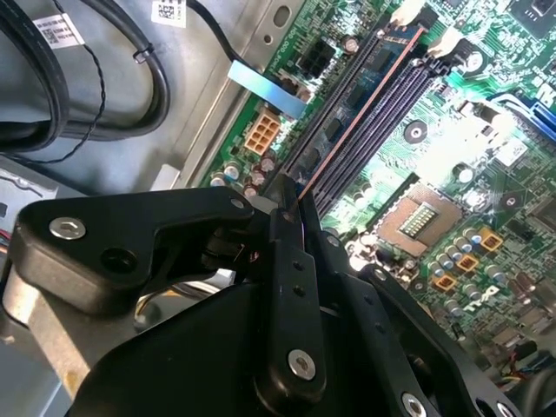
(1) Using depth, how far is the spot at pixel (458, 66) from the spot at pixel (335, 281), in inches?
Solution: Just about 4.3 inches.
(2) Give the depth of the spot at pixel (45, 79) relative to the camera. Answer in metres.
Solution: Approximately 0.139 metres.
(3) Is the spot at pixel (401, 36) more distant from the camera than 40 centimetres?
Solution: No.
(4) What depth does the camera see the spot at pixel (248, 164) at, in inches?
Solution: I'd say 6.9 inches.
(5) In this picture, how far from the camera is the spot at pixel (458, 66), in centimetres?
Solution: It's about 14.4 centimetres away.
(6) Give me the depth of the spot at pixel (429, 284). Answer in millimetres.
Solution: Maybe 225 millimetres.
